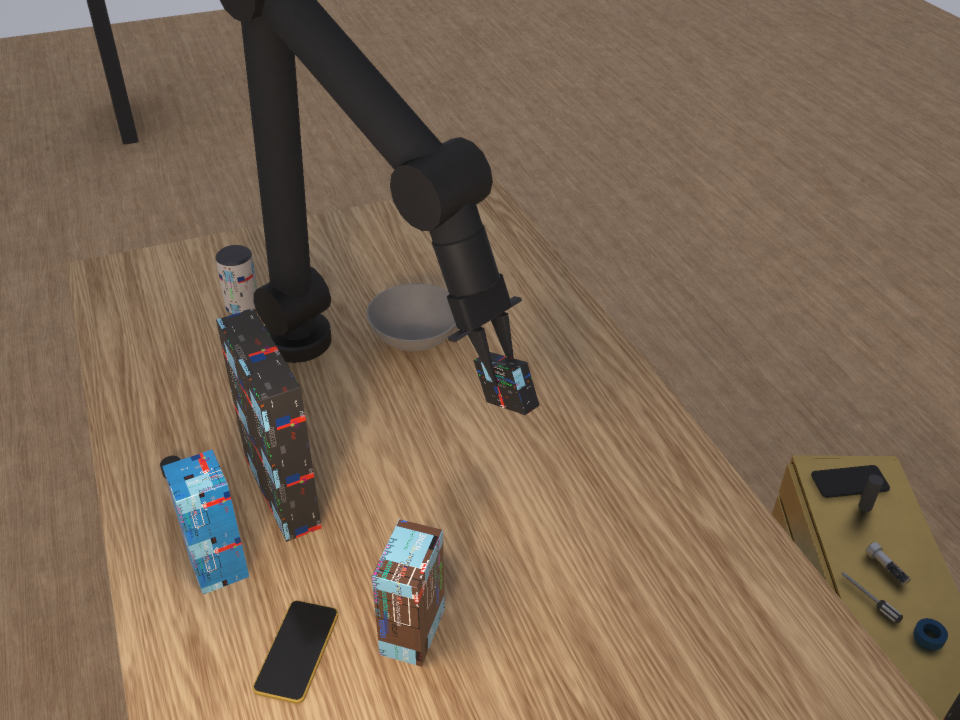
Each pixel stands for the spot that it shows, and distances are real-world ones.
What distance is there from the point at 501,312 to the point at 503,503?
12.47 inches

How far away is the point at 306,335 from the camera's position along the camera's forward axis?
173.4 centimetres

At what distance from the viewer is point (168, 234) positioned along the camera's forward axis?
147.62 inches

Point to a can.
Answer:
[237, 277]

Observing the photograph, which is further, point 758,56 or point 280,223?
point 758,56

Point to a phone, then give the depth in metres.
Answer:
[296, 652], 1.278 metres

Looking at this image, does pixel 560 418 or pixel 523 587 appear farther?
pixel 560 418

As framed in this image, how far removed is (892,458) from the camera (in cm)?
214.0

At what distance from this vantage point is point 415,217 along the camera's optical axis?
126.9 centimetres

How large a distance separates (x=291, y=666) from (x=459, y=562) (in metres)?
0.279

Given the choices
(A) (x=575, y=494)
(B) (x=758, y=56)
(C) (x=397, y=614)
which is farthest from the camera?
(B) (x=758, y=56)

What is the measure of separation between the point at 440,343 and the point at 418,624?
2.107 feet

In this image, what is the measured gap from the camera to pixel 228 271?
1769 millimetres

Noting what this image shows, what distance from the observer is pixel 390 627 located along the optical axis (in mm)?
1235

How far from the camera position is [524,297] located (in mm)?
1892

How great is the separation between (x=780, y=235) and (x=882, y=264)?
389 mm

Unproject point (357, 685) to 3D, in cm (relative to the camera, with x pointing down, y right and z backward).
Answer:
(42.0, -15.8, -125.1)

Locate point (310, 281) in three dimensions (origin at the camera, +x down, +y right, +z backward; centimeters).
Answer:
(-13.7, -29.5, -168.5)

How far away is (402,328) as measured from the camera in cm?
180.8
